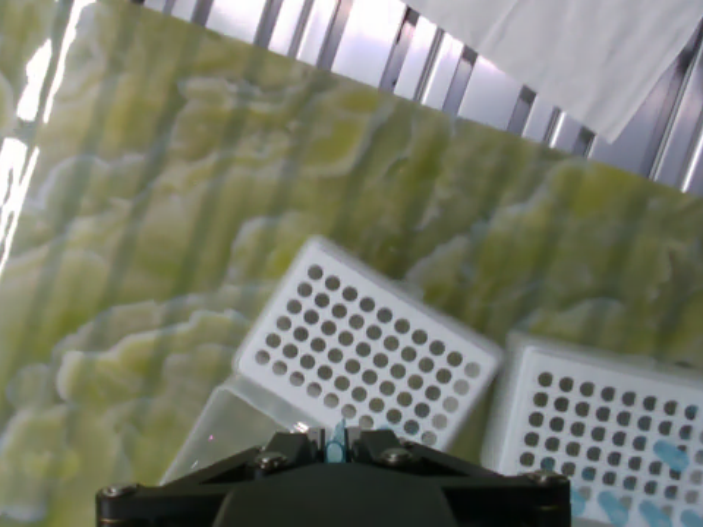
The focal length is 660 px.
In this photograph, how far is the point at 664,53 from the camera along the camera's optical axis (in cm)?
37.8

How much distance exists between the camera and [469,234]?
1.267 ft

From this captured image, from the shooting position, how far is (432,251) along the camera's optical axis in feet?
1.27

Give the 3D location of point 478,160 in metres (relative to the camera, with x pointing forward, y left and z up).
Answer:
(0.384, -0.074, 0.060)

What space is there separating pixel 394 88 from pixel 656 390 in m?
0.21

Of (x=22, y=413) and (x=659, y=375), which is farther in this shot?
(x=22, y=413)

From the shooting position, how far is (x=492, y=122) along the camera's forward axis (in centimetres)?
38.5

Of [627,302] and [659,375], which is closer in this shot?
[659,375]

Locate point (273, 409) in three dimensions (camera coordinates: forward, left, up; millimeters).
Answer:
(350, 41, -77)

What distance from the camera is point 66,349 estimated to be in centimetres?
39.9

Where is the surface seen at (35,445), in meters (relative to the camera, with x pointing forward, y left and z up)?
(0.402, 0.191, -0.110)

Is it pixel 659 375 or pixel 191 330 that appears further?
pixel 191 330

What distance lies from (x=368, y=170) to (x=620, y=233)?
14.9cm

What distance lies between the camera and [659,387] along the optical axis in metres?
0.33

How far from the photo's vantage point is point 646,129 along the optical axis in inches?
15.01

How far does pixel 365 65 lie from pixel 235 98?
7.9 cm

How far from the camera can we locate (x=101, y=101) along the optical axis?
15.47 inches

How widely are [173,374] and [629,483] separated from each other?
25.6cm

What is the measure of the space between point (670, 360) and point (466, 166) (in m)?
0.16

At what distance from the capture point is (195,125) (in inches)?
15.39

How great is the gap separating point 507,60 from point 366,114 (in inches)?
3.40
